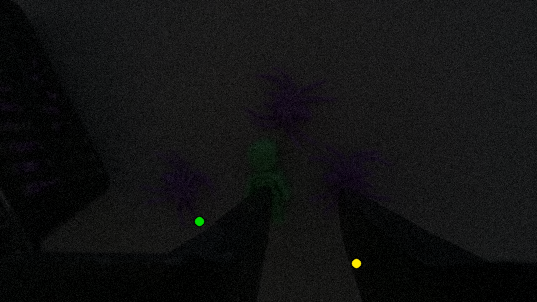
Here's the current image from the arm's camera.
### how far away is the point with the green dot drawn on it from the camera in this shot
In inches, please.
5.2 in

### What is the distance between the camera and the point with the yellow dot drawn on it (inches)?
3.3 in

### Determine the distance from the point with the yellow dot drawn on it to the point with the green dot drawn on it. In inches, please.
3.1 in

